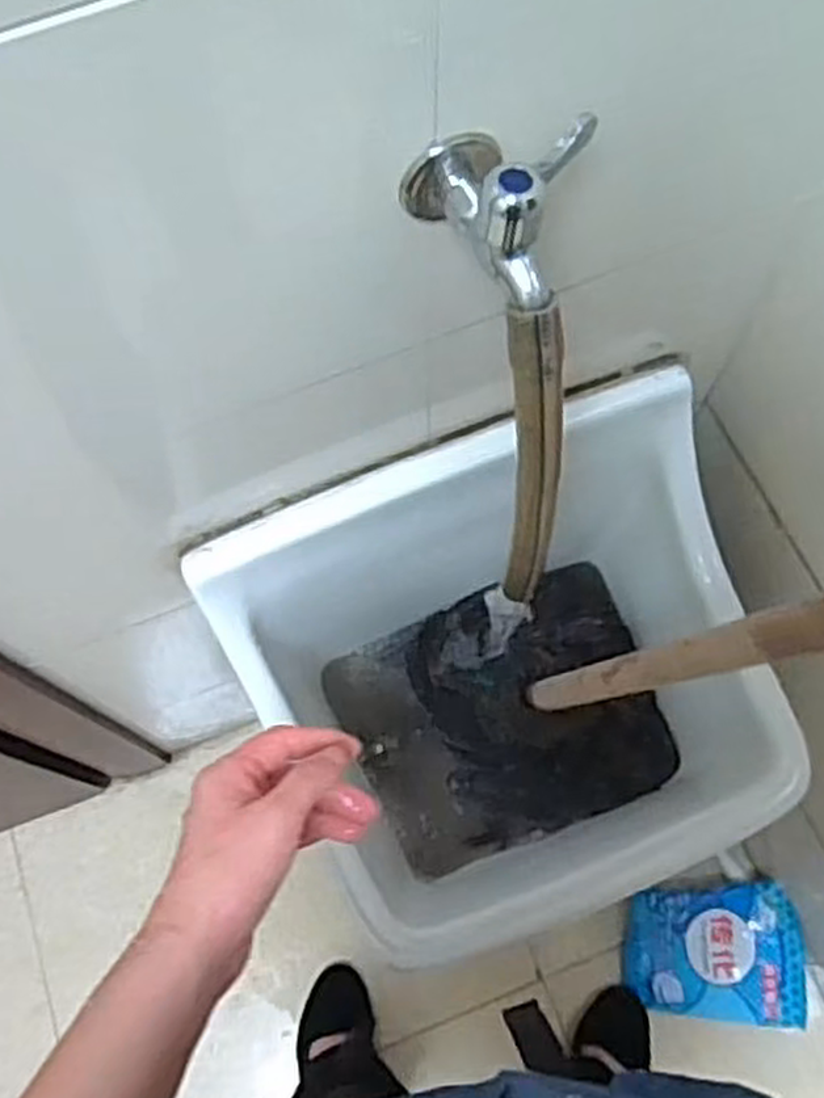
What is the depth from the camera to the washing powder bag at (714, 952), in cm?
121.3
